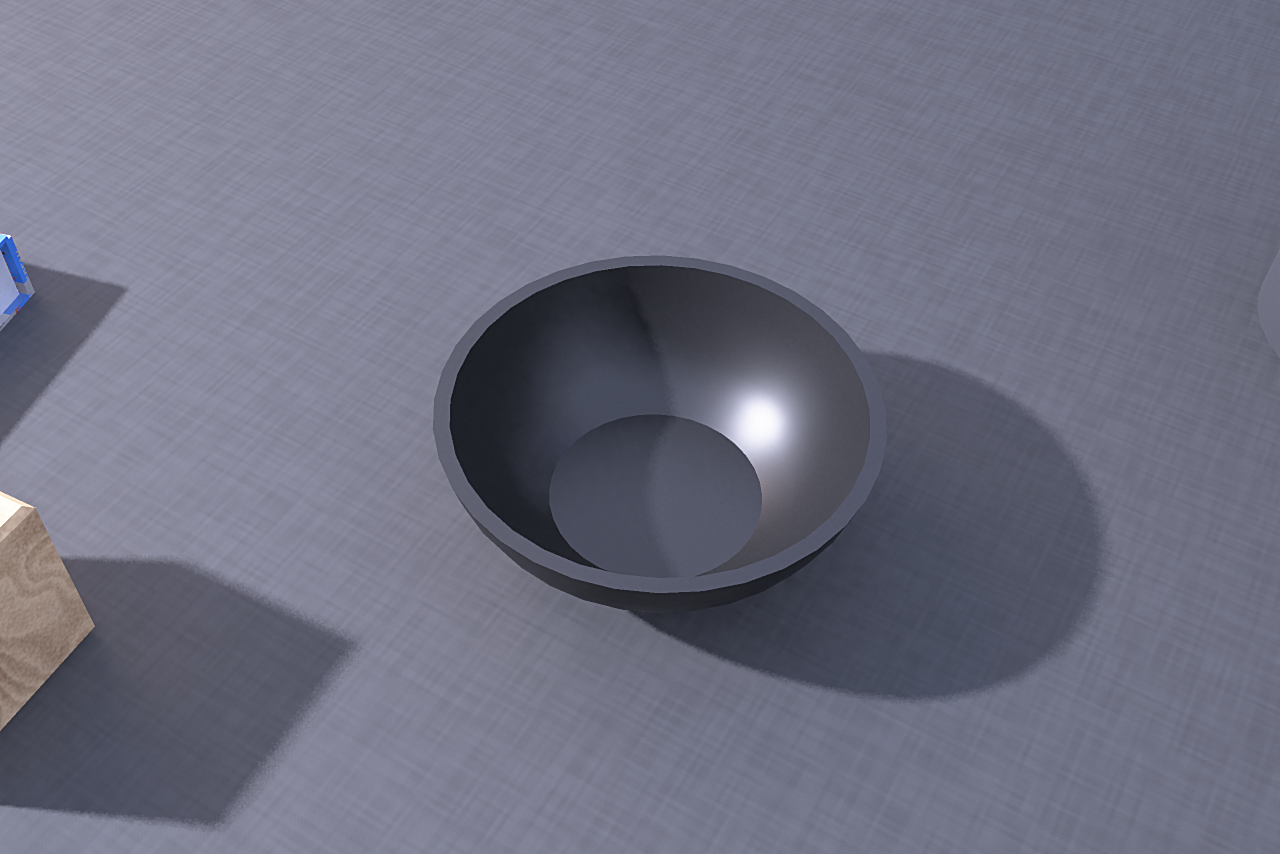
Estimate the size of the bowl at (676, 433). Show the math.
True span ≈ 8.1 cm
Edges: (435, 441), (885, 427)
Span in the image = √((885 − 435)² + (441 − 427)²) = 450 px
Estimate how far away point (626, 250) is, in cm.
32.3
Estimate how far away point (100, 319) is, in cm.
30.4
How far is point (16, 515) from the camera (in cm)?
22.0
